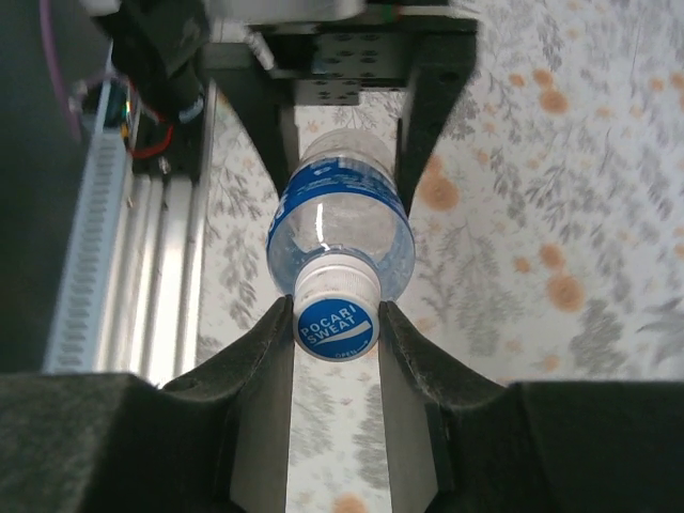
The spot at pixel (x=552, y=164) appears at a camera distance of 508 mm.
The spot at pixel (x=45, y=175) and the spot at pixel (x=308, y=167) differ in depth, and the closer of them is the spot at pixel (x=308, y=167).
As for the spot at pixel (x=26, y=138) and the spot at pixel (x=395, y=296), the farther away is the spot at pixel (x=26, y=138).
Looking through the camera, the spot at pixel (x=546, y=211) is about 483 mm away.
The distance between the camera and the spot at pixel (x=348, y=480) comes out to 360 mm.
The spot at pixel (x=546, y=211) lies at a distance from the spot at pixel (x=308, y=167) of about 386 mm.
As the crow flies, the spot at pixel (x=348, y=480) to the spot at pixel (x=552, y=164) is 420 mm.
